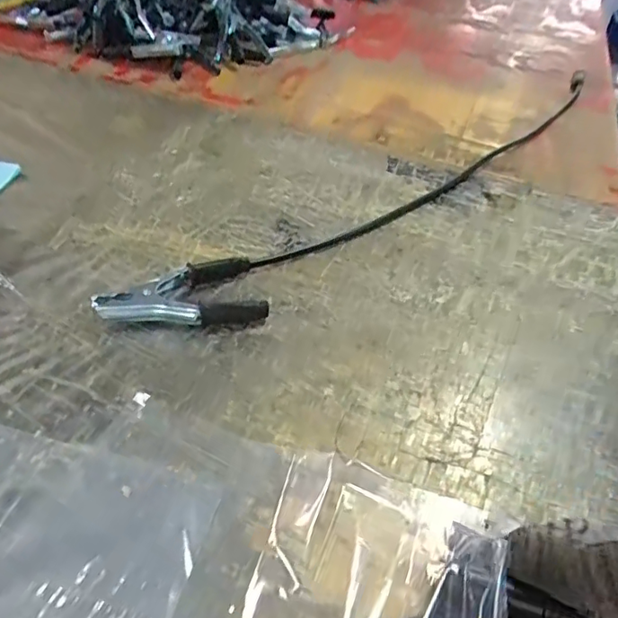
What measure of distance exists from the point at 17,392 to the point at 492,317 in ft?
1.369

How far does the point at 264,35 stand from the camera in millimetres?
1090

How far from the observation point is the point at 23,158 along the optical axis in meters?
0.673

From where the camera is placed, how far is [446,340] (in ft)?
1.607

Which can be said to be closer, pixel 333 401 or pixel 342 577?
pixel 342 577

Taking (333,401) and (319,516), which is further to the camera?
(333,401)

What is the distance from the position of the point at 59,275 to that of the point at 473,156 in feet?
1.932

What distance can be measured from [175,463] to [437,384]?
21.9cm

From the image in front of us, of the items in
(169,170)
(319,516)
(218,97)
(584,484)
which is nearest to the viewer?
(319,516)

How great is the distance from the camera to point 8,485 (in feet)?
1.180

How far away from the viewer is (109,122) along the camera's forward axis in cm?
76.6

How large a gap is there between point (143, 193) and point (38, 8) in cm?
65.7

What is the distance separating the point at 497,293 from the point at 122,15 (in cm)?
84.4

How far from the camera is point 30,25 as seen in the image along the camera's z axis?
101.7 centimetres

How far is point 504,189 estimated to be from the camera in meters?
0.704

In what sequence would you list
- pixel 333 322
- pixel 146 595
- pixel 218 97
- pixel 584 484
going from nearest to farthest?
pixel 146 595
pixel 584 484
pixel 333 322
pixel 218 97

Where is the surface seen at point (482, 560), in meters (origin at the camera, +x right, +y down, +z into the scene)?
(0.097, 0.141, 0.303)

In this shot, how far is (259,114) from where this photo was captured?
2.892ft

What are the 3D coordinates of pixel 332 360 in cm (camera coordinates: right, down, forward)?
(2.1, 4.5, 46.7)

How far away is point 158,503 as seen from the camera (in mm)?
359

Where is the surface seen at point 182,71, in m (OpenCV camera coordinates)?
(-0.222, -0.418, 0.954)

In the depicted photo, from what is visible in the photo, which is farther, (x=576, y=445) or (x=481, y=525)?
(x=576, y=445)

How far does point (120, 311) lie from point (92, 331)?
0.104 feet
